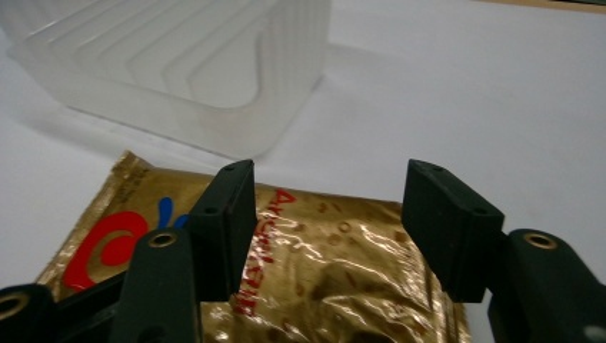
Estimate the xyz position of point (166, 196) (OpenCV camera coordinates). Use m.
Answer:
(-0.073, 0.014, 0.167)

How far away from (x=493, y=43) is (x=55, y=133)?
1.288 ft

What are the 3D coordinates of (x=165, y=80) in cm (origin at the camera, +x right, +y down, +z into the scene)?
(-12.1, -8.0, 27.3)

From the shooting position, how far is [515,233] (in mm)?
69

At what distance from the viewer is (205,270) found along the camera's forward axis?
7.4 cm

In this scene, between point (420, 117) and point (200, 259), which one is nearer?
point (200, 259)

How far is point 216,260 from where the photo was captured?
0.073 metres

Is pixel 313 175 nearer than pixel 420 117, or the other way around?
pixel 313 175

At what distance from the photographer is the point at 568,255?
2.46 inches

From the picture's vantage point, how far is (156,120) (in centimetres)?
21.3

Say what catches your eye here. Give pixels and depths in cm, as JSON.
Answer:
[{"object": "packet", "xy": [308, 273], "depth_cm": 13.3}]

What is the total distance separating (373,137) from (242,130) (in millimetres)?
94

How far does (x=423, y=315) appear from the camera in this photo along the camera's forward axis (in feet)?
0.409

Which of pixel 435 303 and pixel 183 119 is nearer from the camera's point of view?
pixel 435 303

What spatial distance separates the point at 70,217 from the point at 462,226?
0.724ft

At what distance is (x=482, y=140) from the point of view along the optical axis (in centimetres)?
21.3

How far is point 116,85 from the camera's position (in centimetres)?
19.7

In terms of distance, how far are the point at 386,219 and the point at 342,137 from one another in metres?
0.090
